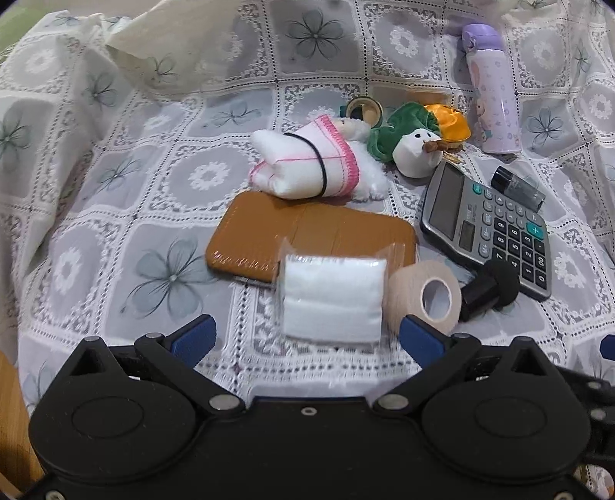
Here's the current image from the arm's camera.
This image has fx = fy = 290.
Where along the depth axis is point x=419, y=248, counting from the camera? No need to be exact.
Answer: 22 centimetres
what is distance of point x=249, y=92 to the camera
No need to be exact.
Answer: 37 centimetres
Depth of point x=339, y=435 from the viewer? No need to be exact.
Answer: 5 centimetres
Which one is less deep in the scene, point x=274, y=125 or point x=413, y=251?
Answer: Point x=413, y=251
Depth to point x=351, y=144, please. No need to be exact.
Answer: 28 centimetres
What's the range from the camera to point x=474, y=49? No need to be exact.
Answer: 27 centimetres
